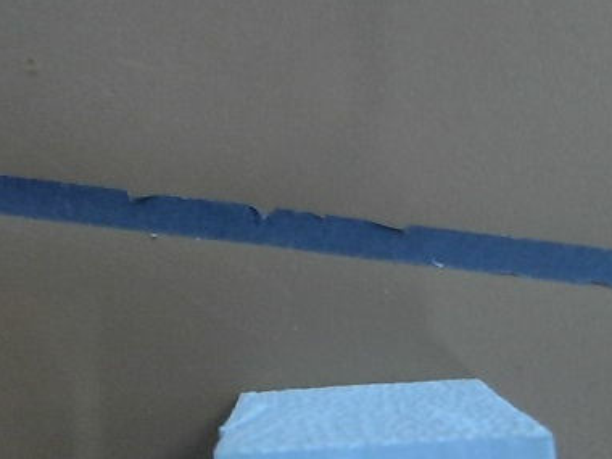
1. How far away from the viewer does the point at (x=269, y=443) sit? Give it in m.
Approx. 0.130 m.
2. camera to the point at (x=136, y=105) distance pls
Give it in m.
Approx. 0.185 m.
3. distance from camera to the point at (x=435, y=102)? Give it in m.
Approx. 0.185 m.
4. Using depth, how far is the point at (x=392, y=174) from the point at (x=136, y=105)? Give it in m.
Approx. 0.065 m.
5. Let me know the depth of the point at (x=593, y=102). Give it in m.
Approx. 0.185 m.
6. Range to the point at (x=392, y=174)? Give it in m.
Approx. 0.185 m.
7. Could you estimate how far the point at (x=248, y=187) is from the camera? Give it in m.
Approx. 0.185 m.
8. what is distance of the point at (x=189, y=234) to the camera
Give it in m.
Approx. 0.185 m.
